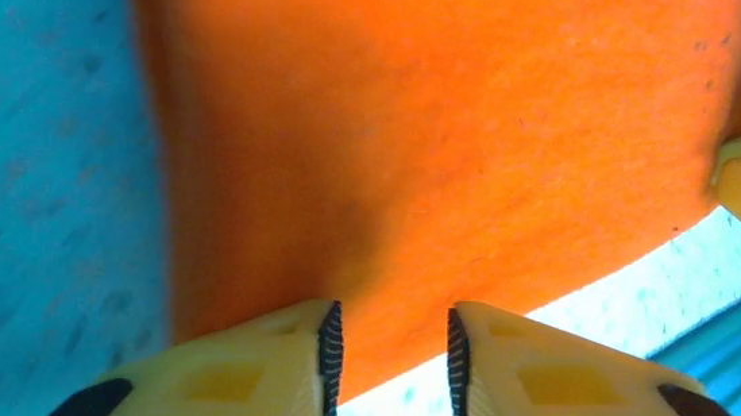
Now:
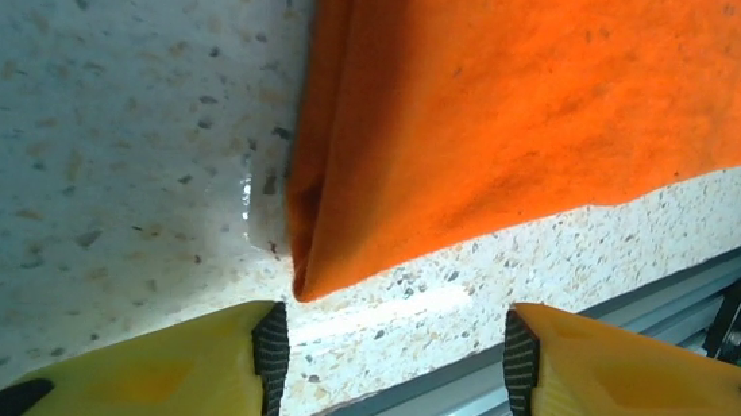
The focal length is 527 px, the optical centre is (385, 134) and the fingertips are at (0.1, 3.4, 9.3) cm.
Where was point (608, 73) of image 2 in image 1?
[558, 154]
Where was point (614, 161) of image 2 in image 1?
[590, 239]
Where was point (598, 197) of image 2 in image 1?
[578, 283]
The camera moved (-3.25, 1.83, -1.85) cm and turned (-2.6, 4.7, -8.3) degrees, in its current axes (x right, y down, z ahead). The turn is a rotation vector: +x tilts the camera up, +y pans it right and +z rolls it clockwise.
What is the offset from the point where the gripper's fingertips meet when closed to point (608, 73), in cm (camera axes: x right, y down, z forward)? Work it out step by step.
Match in image 1: (558, 154)
Lens distortion: small
Corrected for the turn = (558, 154) rotated by (2.6, -4.7, 8.3) degrees = (508, 151)
Parallax in x = 508 - 608 = -100 px
Pixels from centre = 508 - 385 = 123 px
Depth = (focal length · move right - pixels from centre · move ahead) / parallax = (527 · (-3.25) - 123 · (-1.85)) / (-100) = (-1712.75 - (-227.55)) / (-100) = -1485.2 / (-100) = 14.9 cm
Right of the camera = (x - centre x) · depth / focal length = (608 - 385) · 14.9 / 527 = 6.3 cm
Down from the camera = (y - centre y) · depth / focal length = (73 - 134) · 14.9 / 527 = -1.7 cm
Offset = (right, down, depth) - fingertips = (6.3, -1.7, 14.9) - (0.1, 3.4, 9.3) = (6.2, -5.1, 5.6) cm
If I closed now, would that point be between the fingertips? no
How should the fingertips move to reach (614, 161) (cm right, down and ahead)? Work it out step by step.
Match in image 1: (590, 239)
Lens distortion: small
Corrected for the turn = (590, 239) rotated by (2.6, -4.7, 8.3) degrees = (525, 236)
Parallax in x = 525 - 614 = -89 px
Pixels from centre = 525 - 385 = 140 px
Depth = (focal length · move right - pixels from centre · move ahead) / parallax = (527 · (-3.25) - 140 · (-1.85)) / (-89) = (-1712.75 - (-259)) / (-89) = -1453.75 / (-89) = 16.3 cm
Right of the camera = (x - centre x) · depth / focal length = (614 - 385) · 16.3 / 527 = 7.1 cm
Down from the camera = (y - centre y) · depth / focal length = (161 - 134) · 16.3 / 527 = 0.8 cm
Offset = (right, down, depth) - fingertips = (7.1, 0.8, 16.3) - (0.1, 3.4, 9.3) = (7.0, -2.6, 7.0) cm
If I closed now, would that point be between the fingertips? no
